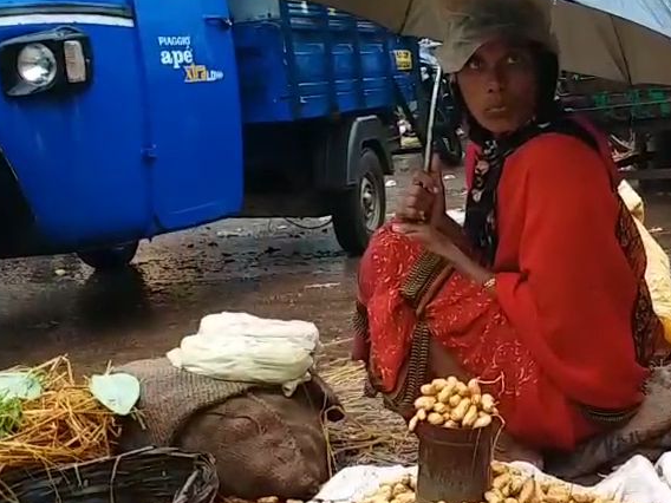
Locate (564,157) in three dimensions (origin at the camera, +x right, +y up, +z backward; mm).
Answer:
(673, 278, -3109)

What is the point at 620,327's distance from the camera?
3.24 metres

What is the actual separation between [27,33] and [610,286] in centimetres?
307

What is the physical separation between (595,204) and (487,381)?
630mm

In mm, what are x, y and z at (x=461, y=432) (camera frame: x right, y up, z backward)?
(320, -462, -2711)

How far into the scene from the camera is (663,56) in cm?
329

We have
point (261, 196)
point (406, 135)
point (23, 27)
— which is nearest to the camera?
point (23, 27)

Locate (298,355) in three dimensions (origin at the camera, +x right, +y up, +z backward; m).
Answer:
(-0.11, -0.34, -3.48)

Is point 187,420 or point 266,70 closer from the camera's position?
point 187,420

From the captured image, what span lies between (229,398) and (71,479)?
51cm

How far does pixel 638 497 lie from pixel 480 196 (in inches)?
42.2

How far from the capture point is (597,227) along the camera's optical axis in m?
3.11

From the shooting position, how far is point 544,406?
10.6 ft

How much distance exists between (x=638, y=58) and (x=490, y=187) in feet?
2.13

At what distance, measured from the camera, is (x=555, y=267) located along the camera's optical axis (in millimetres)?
3059

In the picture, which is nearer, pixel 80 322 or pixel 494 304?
pixel 494 304

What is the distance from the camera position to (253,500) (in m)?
3.39

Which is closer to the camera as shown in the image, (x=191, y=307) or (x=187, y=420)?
(x=187, y=420)

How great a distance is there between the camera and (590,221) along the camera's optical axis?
309 cm

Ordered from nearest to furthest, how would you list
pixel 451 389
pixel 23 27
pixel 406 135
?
1. pixel 451 389
2. pixel 23 27
3. pixel 406 135

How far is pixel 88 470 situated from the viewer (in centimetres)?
317

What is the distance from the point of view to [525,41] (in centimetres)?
315

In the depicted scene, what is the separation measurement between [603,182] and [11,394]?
1.90 metres
